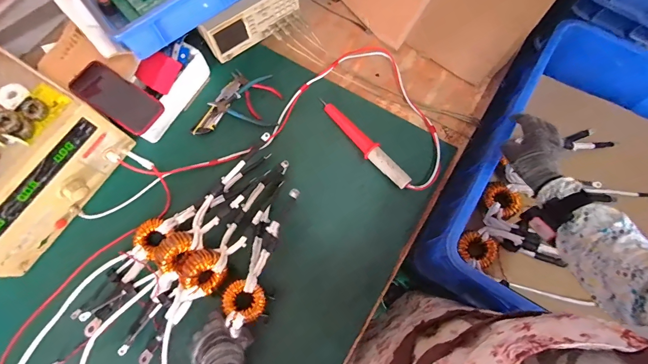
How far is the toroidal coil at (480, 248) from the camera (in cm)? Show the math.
Endpoints: (459, 239), (496, 258)
Actual size ≈ 8.1 cm
Apparent size = √((496 - 459)² + (258 - 239)²) = 42 px
Focal length ≈ 320 px
Distance from the camera = focal length · actual size / apparent size = 320 · 8.1 / 42 = 61.7 cm
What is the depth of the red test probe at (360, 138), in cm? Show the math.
Endpoints: (320, 98), (404, 188)
Actual size ≈ 26.0 cm
Apparent size = √((404 - 320)² + (188 - 98)²) = 123 px
Distance from the camera = focal length · actual size / apparent size = 320 · 26.0 / 123 = 67.6 cm
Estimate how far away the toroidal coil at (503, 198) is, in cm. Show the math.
Endpoints: (485, 188), (521, 210)
Actual size ≈ 8.4 cm
Apparent size = √((521 - 485)² + (210 - 188)²) = 42 px
Distance from the camera = focal length · actual size / apparent size = 320 · 8.4 / 42 = 64.0 cm
